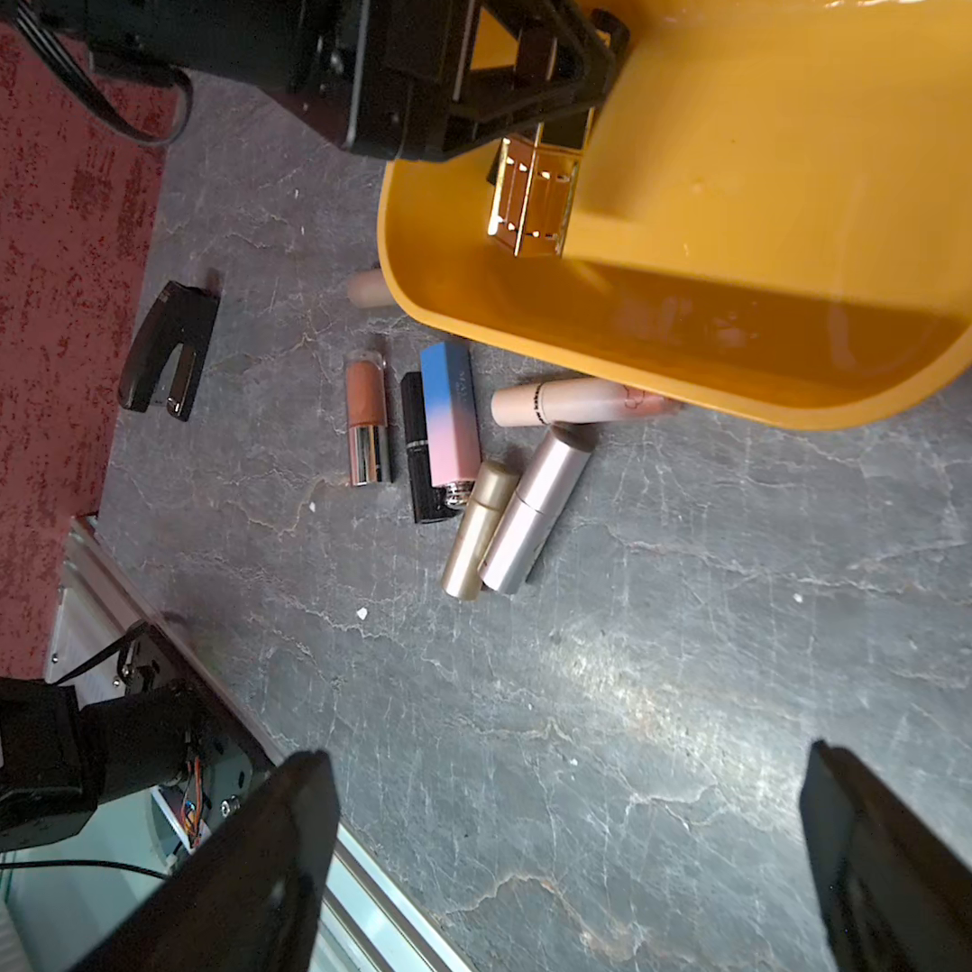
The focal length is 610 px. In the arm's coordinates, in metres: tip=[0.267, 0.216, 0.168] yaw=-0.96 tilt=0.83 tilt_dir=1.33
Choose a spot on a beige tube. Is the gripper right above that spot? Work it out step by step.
Beige tube: pixel (581, 401)
Going straight down, the gripper lands at: (815, 639)
Gap right in the picture ≈ -0.090 m
Gap up in the picture ≈ 0.088 m
Picture right, in the arm's axes = (cos(yaw), sin(yaw)) = (cos(-0.96), sin(-0.96)) = (0.574, -0.819)
Picture up, in the arm's axes = (-sin(yaw), cos(yaw)) = (0.819, 0.574)
Move = gap right × picture right + gap up × picture up = -0.090 × (0.574, -0.819) + 0.088 × (0.819, 0.574) = (0.020, 0.124) m
Goal = tip + move = (0.267, 0.216) + (0.020, 0.124) = (0.287, 0.340) m
Length of the move = √(0.020² + 0.124²) = 0.126 m
Lined up (within 0.02 m)? 0.126 ≥ 0.02, so no
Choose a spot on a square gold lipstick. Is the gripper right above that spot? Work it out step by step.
Square gold lipstick: pixel (531, 194)
Going straight down, the gripper lands at: (815, 639)
Gap right in the picture ≈ -0.080 m
Gap up in the picture ≈ 0.155 m
Picture right, in the arm's axes = (cos(yaw), sin(yaw)) = (cos(-0.96), sin(-0.96)) = (0.574, -0.819)
Picture up, in the arm's axes = (-sin(yaw), cos(yaw)) = (0.819, 0.574)
Move = gap right × picture right + gap up × picture up = -0.080 × (0.574, -0.819) + 0.155 × (0.819, 0.574) = (0.081, 0.154) m
Goal = tip + move = (0.267, 0.216) + (0.081, 0.154) = (0.348, 0.370) m
Length of the move = √(0.081² + 0.154²) = 0.174 m
Lined up (within 0.02 m)? 0.174 ≥ 0.02, so no
